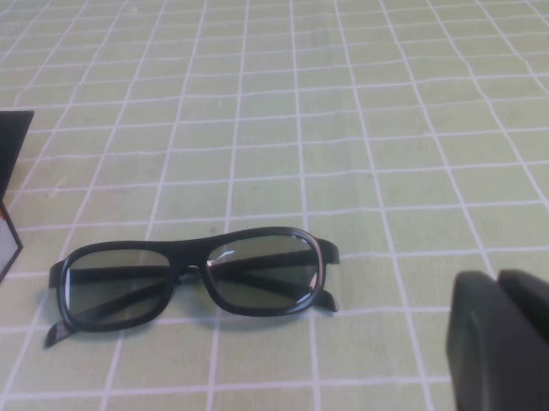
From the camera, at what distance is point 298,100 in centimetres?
47.7

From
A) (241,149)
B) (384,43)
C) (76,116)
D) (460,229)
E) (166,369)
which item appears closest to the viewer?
(166,369)

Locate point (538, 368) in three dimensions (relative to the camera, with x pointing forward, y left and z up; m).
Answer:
(0.079, -0.036, -0.022)

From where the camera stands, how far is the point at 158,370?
28.0 centimetres

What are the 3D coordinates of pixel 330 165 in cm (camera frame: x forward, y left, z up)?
(40.0, -3.9, 2.8)

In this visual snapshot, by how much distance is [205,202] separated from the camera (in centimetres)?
38.0

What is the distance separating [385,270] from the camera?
1.039ft

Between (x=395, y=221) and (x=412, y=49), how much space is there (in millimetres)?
247

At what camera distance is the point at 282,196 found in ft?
1.239

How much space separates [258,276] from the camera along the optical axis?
12.02 inches

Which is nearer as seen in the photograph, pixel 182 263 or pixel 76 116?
pixel 182 263

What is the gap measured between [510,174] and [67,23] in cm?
51.4

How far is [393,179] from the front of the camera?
0.381 m

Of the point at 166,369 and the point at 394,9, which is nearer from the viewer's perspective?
the point at 166,369

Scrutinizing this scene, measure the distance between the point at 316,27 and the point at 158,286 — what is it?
37.4cm

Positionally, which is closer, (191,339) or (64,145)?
(191,339)

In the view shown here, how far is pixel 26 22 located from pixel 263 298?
532 mm

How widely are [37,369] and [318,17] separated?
1.506 ft

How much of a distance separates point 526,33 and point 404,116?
7.42 inches

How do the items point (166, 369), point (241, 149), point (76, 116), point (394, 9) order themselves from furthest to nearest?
point (394, 9), point (76, 116), point (241, 149), point (166, 369)

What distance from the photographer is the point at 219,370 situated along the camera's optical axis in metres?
0.276

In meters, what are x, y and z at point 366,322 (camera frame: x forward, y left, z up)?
(0.290, -0.047, -0.059)

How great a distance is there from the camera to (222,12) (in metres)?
0.645
